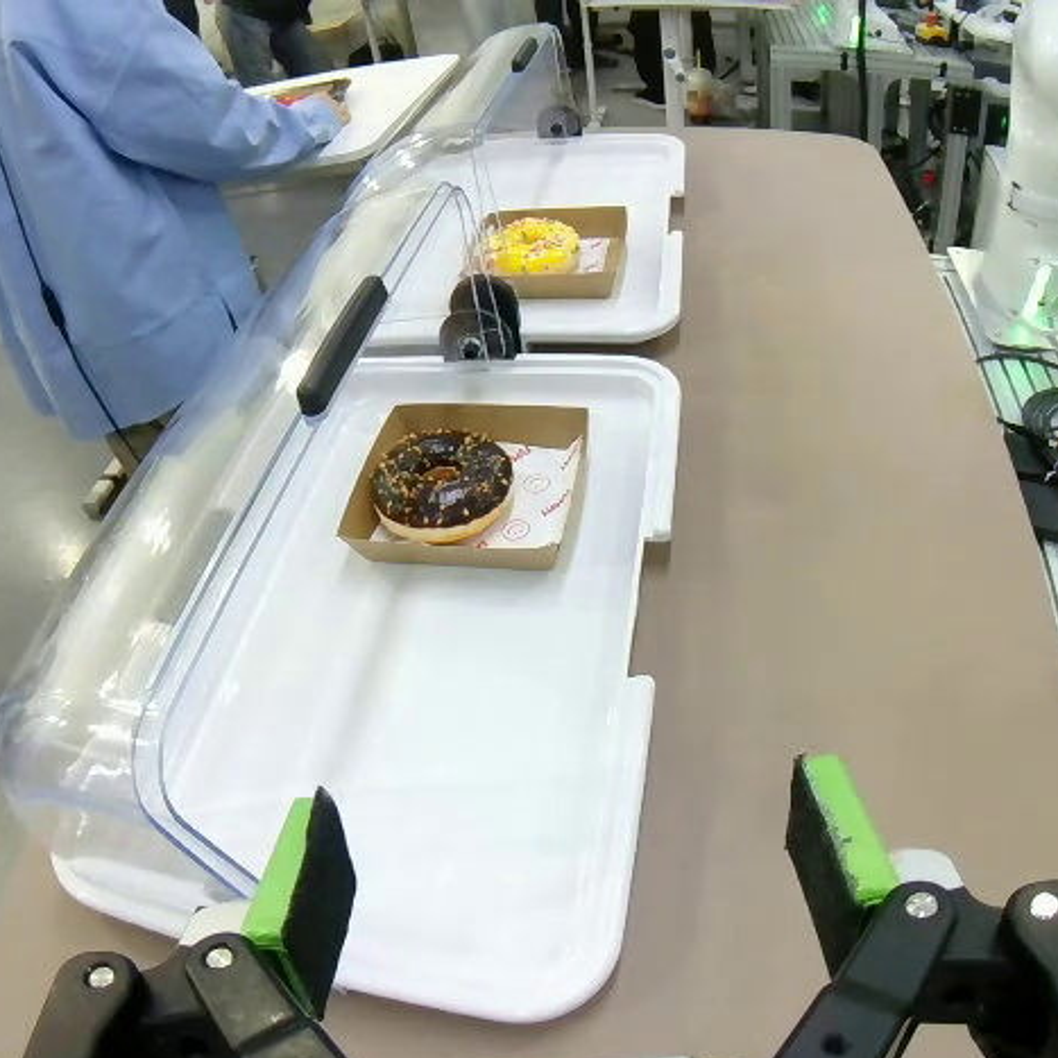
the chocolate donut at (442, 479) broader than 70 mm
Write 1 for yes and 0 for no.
1
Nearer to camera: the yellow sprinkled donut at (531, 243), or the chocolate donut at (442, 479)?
The chocolate donut.
